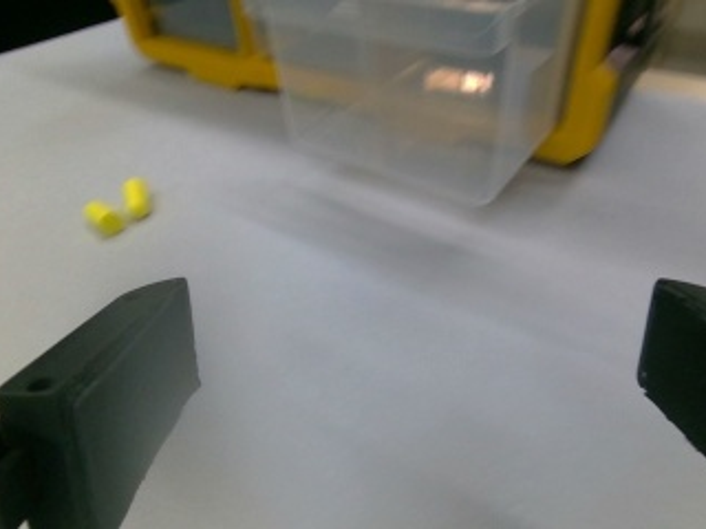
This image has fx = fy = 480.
[INFO] 3D dist pixel (x=254, y=437) to the pulled-out drawer seen at (x=413, y=100): 5.5 inches
[INFO] the pulled-out drawer seen at (x=413, y=100) depth estimate: 7.6 inches
[INFO] less depth (pixel (x=334, y=38) vs the earplugs seen at (x=107, y=217)): Pixel (x=334, y=38)
[INFO] depth at pixel (x=232, y=433): 6.2 inches
[INFO] pixel (x=343, y=402) depth (from camera): 6.4 inches
[INFO] pixel (x=254, y=437) camera range: 6.1 inches
